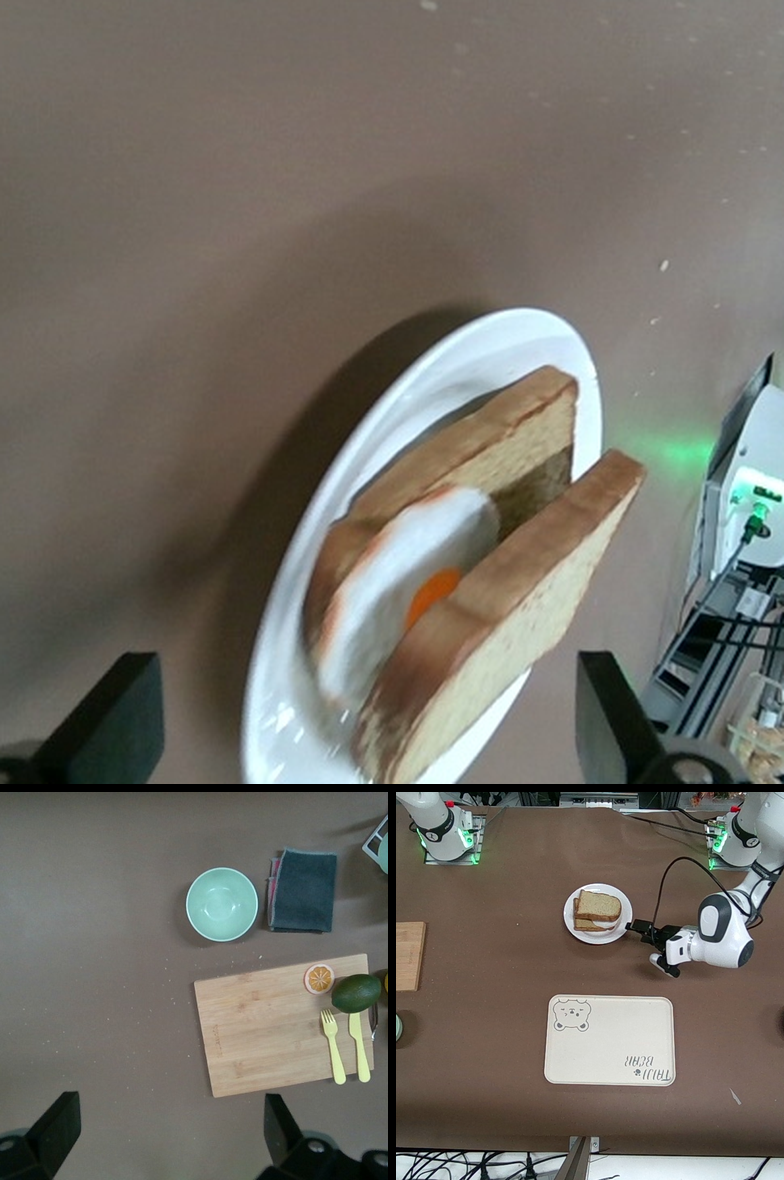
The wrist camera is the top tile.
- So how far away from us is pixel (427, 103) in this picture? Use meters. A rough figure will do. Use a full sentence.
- The depth of pixel (427, 103) is 0.25 meters.
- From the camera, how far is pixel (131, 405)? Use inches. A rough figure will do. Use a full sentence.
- Relative to the camera, pixel (131, 405) sits at a depth of 7 inches.
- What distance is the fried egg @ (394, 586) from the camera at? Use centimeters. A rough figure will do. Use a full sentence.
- The camera is separated from the fried egg @ (394, 586) by 24 centimeters.
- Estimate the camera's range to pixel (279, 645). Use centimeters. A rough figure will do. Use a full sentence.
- Measured from the camera, pixel (279, 645) is 22 centimeters away.
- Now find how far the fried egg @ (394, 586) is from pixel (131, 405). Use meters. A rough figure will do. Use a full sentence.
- From pixel (131, 405) to the fried egg @ (394, 586) it is 0.10 meters.
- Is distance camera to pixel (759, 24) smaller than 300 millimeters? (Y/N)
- N
